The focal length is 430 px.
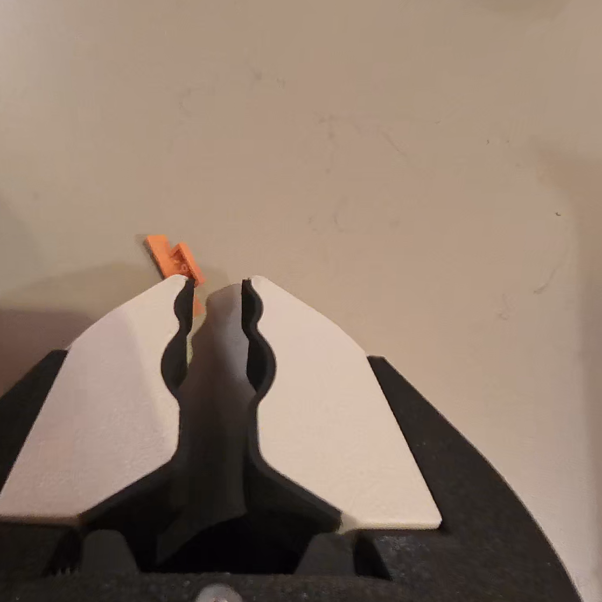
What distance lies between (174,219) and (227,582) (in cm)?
12.7

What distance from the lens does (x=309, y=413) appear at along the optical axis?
0.270 ft

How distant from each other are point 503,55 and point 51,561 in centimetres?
25.9

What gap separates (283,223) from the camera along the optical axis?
0.550 ft

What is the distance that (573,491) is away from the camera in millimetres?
180

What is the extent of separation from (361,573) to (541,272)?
16.9 centimetres

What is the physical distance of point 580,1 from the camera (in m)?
0.250

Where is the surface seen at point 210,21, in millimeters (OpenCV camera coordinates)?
(-39, -116, 178)

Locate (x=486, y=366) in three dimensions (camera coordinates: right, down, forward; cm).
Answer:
(6.7, 2.6, 18.1)

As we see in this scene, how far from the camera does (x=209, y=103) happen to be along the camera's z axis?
0.169 metres

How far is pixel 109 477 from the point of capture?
63 millimetres

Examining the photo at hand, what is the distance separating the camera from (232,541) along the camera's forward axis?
135 millimetres

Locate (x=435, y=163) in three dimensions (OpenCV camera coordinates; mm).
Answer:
(53, -57, 198)

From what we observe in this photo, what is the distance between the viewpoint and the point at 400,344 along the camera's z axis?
0.172 meters

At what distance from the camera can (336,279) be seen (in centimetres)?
16.9

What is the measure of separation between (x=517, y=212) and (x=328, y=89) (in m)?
0.095
